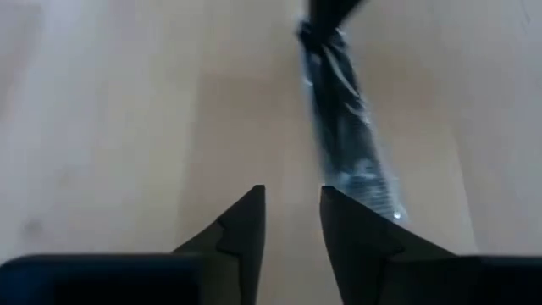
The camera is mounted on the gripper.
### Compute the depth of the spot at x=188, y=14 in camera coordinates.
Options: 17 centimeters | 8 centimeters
17 centimeters

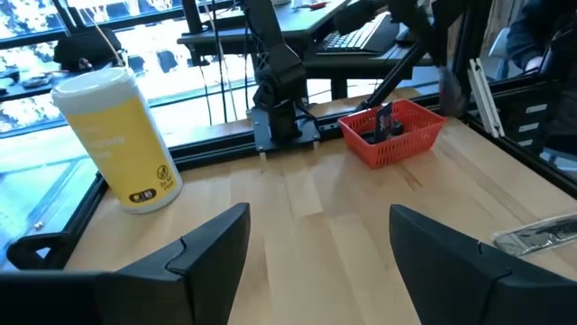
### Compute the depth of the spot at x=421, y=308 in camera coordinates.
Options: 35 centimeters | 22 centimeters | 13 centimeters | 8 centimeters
8 centimeters

